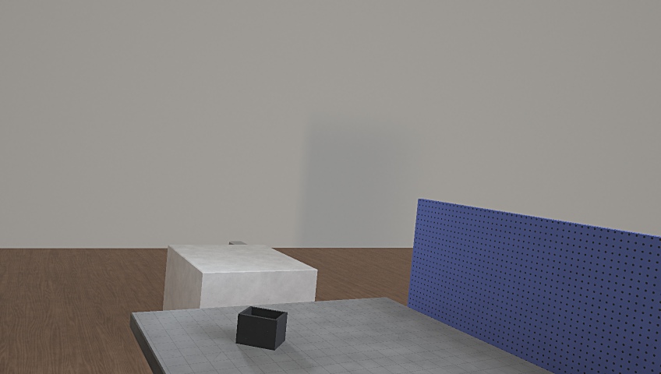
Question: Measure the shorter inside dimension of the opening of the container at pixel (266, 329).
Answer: ~4.5 centimetres.

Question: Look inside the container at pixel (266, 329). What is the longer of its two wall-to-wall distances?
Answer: ~6.2 centimetres.

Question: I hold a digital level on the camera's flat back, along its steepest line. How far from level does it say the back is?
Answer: ~88°.

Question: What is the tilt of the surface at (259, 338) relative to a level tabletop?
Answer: ~90°.

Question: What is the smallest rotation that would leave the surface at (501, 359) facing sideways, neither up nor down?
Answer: ~90°.

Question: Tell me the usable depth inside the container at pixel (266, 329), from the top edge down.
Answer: ~4.7 centimetres.

